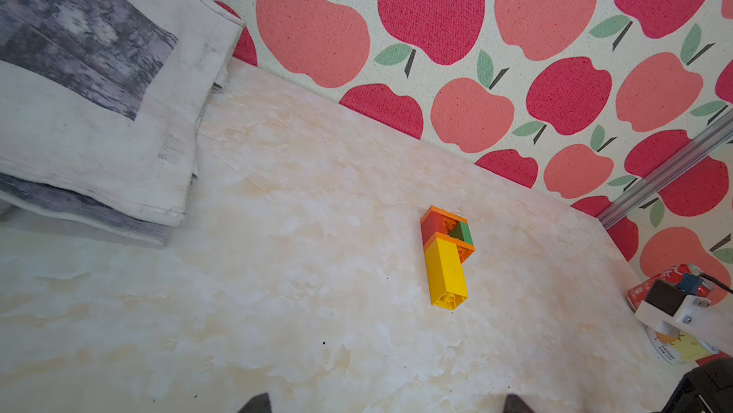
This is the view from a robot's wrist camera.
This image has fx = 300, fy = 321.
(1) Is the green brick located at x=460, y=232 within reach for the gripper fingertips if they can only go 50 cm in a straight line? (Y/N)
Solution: Y
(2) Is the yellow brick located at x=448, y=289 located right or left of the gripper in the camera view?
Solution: right
